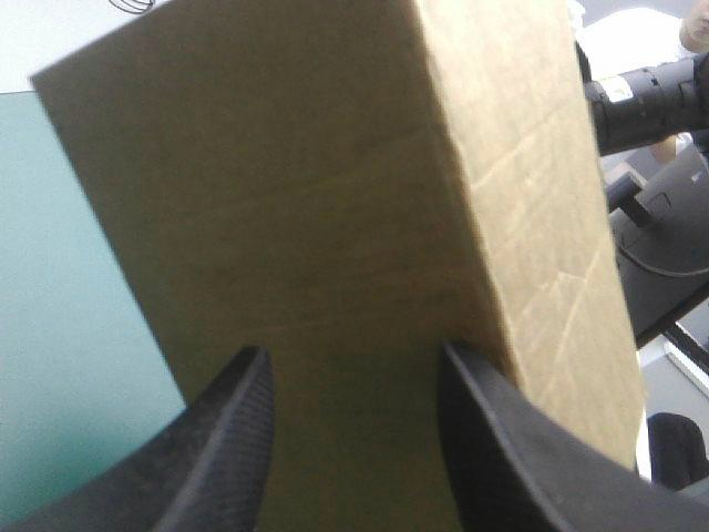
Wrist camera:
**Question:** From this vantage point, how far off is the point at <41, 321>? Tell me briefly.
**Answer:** From the lens, the point at <41, 321> is about 45.4cm away.

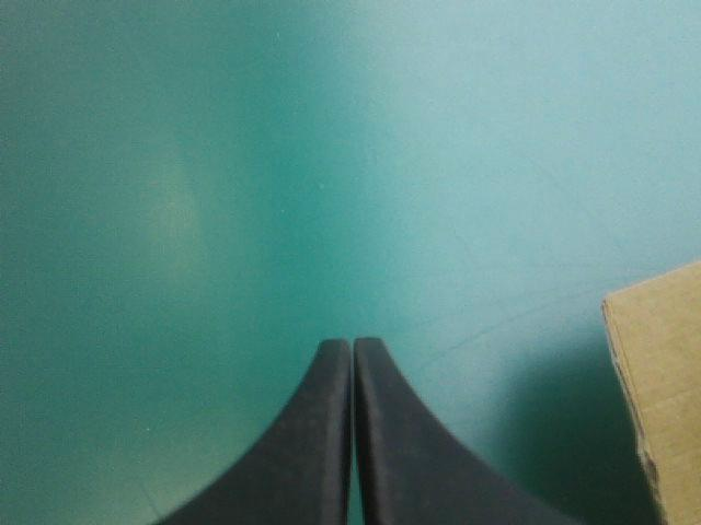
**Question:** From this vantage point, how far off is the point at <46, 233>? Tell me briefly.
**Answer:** From the lens, the point at <46, 233> is about 36.1cm away.

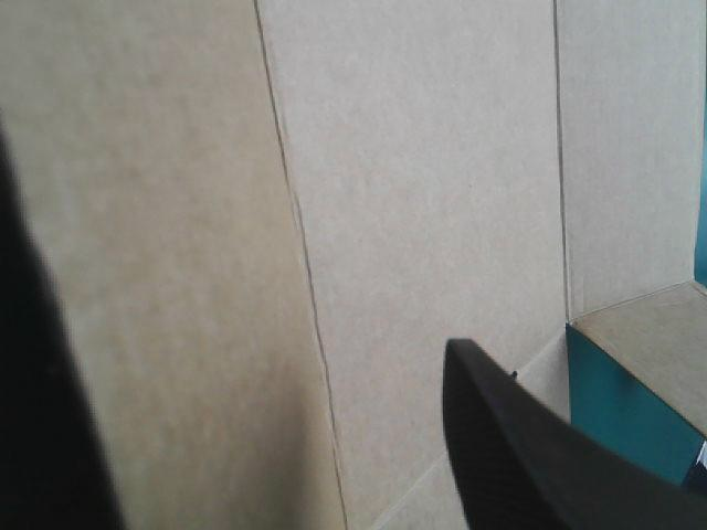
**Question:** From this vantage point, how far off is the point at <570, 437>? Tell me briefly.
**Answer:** From the lens, the point at <570, 437> is about 7.8cm away.

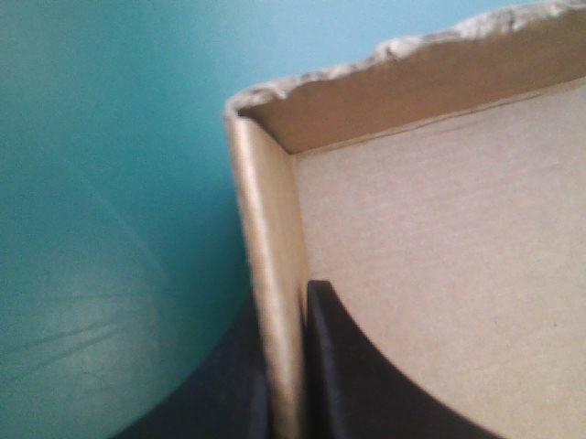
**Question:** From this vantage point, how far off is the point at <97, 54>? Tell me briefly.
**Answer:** From the lens, the point at <97, 54> is about 17.7cm away.

